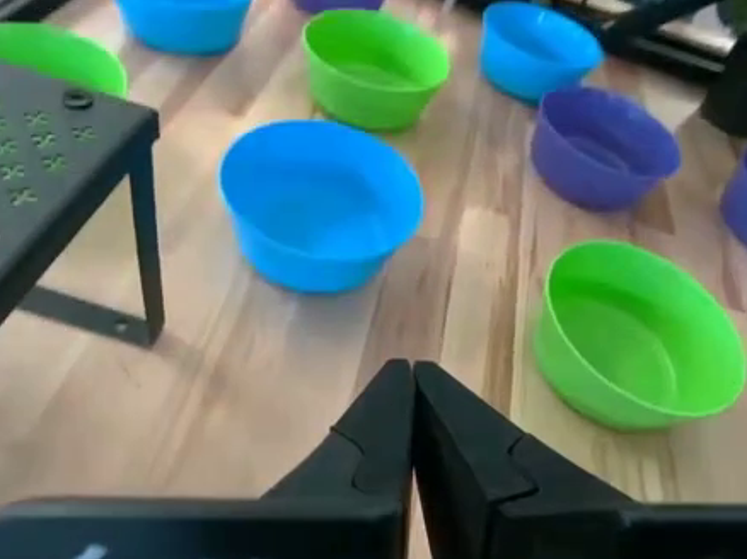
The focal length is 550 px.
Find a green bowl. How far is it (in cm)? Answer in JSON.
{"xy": [640, 346], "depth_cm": 36.7}
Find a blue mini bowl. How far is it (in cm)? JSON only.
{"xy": [321, 190], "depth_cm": 38.5}
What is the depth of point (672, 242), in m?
0.451
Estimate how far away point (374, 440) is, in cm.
7.1
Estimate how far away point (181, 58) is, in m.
0.462
